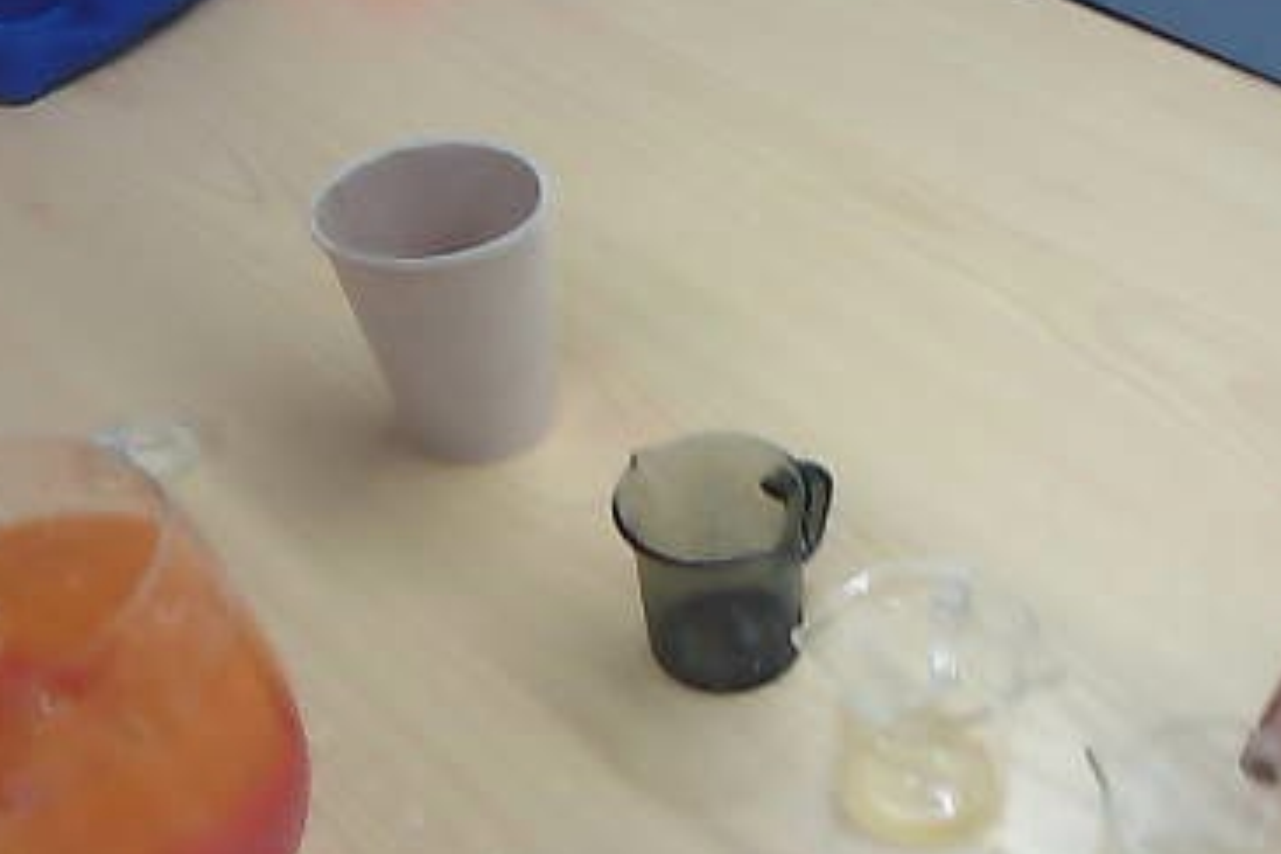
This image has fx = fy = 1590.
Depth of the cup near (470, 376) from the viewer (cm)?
Approximately 53.7 centimeters
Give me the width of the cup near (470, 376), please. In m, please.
Approximately 0.064 meters
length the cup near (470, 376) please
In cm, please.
Approximately 10.7 centimeters
